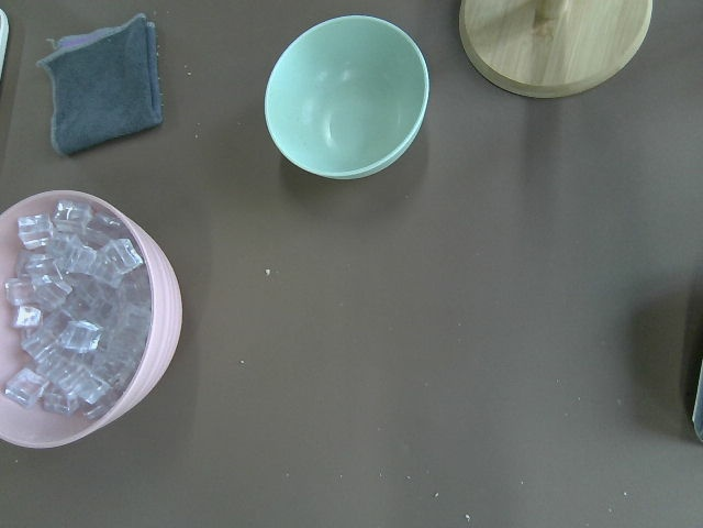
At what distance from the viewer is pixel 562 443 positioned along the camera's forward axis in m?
0.377

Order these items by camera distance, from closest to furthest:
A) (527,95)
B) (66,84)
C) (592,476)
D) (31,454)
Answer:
(592,476), (527,95), (31,454), (66,84)

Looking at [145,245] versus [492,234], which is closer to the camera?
[145,245]

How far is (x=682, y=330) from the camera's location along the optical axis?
36.9 cm

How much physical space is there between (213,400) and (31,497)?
0.212 meters

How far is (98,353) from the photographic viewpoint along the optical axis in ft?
1.379

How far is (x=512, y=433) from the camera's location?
0.387 meters

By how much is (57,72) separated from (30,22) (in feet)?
0.316

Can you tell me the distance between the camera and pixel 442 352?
1.342 ft

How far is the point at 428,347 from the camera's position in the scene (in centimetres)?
41.2

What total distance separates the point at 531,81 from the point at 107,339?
0.407 metres

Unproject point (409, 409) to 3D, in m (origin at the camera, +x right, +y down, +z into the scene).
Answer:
(0.045, 0.118, 0.409)

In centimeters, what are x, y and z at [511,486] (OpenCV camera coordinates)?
(11.9, 16.8, 38.1)

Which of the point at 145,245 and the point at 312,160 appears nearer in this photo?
the point at 145,245

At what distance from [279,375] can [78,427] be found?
0.164 metres

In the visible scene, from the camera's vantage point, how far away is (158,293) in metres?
0.383

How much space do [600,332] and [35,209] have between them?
0.465 meters

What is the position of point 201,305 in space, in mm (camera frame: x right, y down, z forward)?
(-140, 40, 470)

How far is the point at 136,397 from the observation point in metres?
0.390

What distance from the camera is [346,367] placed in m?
0.427

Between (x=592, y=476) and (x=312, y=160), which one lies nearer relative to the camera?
(x=592, y=476)

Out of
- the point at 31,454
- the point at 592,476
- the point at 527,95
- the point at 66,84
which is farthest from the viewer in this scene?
the point at 66,84

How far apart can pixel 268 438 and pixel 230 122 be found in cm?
29.5
